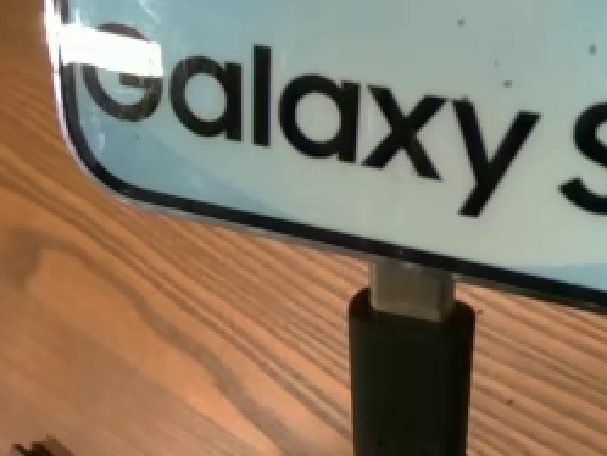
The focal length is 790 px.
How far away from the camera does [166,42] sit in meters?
0.069

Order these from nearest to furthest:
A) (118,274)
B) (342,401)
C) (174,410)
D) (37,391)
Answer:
(342,401), (174,410), (118,274), (37,391)

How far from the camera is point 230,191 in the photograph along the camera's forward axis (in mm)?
71

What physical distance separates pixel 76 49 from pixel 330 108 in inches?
0.99

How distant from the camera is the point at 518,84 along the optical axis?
56 mm

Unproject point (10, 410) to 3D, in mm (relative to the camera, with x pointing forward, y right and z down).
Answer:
(576, -200, 127)

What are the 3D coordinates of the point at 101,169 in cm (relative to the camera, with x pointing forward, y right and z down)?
(7.7, -1.9, -0.5)

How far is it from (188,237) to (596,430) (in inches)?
10.47

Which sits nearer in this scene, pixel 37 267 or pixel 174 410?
pixel 174 410

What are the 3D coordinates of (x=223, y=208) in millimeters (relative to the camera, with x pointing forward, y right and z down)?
(72, -7, -2)

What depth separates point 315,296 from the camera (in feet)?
1.377

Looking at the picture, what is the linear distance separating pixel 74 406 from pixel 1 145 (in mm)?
216

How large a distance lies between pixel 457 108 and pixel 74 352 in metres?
0.514

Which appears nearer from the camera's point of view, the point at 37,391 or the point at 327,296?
the point at 327,296

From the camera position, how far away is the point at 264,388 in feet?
1.425

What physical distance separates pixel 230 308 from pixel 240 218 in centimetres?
39.0

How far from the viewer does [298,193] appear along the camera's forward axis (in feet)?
0.224

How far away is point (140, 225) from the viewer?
51.7cm

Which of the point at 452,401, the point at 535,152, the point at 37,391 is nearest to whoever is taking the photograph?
the point at 535,152

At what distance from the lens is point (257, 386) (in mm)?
437

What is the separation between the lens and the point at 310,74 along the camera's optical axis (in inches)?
2.52

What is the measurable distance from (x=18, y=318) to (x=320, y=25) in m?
0.564

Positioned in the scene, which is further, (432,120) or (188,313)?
(188,313)
